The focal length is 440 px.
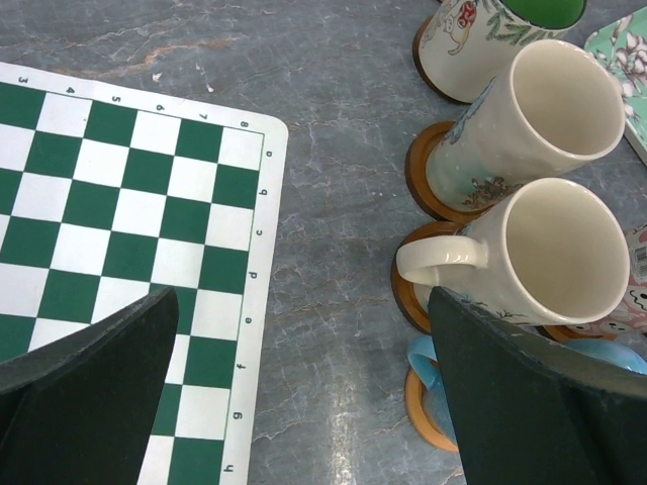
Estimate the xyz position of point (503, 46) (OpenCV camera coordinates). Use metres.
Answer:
(0.152, -0.165, 0.373)

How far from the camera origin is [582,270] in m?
0.301

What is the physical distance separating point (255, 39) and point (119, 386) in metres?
0.397

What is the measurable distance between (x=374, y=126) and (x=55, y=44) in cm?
29.5

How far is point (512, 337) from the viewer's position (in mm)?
100

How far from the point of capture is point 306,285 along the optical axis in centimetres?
37.3

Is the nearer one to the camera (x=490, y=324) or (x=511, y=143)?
(x=490, y=324)

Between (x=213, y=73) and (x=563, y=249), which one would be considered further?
(x=213, y=73)

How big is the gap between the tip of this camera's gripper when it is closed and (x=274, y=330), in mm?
217

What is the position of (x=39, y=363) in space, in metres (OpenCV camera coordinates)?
(-0.055, 0.024, 0.083)

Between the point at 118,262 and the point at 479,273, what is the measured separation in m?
0.265

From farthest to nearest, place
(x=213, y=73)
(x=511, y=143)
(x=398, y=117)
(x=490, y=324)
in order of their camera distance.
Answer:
(x=398, y=117) → (x=213, y=73) → (x=511, y=143) → (x=490, y=324)

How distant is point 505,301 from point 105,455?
240 mm

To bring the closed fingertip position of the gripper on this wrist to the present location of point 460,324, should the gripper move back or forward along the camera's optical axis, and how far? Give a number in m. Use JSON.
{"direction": "back", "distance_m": 0.029}

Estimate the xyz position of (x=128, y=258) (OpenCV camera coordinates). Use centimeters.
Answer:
(-15.4, 1.2, 34.0)

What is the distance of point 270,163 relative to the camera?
0.392m

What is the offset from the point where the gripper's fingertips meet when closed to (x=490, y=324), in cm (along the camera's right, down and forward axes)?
(4.8, 0.1, -4.2)

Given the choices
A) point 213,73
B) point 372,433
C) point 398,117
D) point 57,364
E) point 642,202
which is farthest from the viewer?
point 642,202

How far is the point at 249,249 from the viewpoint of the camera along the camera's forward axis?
36.7 centimetres

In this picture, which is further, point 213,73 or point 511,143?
point 213,73

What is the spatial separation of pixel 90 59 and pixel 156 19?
0.072 metres

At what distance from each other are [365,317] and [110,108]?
283 millimetres

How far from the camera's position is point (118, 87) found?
14.70 inches

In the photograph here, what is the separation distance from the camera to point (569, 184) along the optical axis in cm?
28.3

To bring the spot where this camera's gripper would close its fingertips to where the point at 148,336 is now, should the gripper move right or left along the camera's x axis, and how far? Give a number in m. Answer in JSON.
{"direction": "left", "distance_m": 0.041}

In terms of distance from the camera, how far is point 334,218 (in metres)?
0.396

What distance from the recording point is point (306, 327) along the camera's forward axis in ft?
1.194
